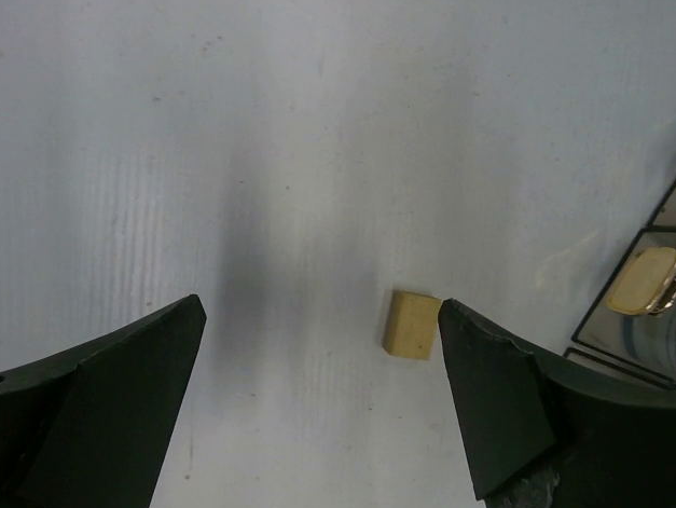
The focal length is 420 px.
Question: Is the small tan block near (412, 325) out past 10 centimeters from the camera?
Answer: yes

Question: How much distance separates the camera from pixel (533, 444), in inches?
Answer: 3.1 inches

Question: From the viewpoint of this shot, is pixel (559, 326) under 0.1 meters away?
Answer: no

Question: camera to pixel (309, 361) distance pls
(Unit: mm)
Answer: 216 millimeters

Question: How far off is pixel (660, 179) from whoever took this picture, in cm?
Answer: 24.3 centimeters

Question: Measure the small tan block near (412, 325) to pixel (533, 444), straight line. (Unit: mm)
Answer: 132 millimeters

